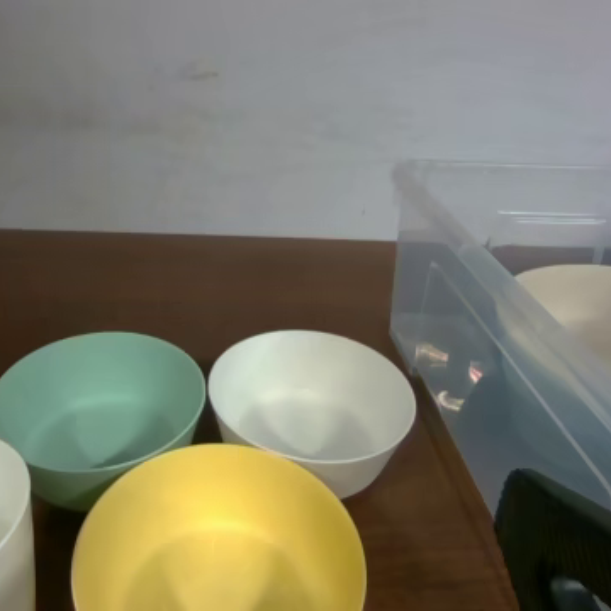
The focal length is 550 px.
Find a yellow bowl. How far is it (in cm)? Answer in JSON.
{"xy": [218, 533], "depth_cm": 28.3}
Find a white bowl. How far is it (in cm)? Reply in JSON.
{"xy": [313, 399], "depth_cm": 37.8}
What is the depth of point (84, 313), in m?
0.476
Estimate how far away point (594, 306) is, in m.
0.420
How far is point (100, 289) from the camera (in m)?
0.513
